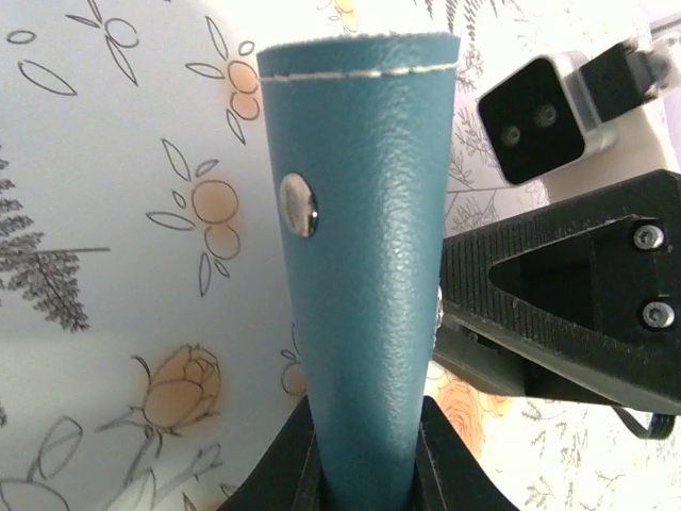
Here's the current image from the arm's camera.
In this picture, how far from the camera is the spot at pixel (88, 231) in cm? Answer: ~9.4 centimeters.
Quick one: depth of the spot at pixel (255, 290) in cm? Answer: ~12.0 centimeters.
What's nearer the camera in this picture, the spot at pixel (139, 481) or the spot at pixel (272, 192)? Answer: The spot at pixel (139, 481).
From where the camera sits, does the spot at pixel (77, 59) lie nearer than the spot at pixel (611, 110)? Return a boolean. Answer: True
quick q: the spot at pixel (63, 120) under 4.2 centimeters from the cam? Return a boolean. Answer: False
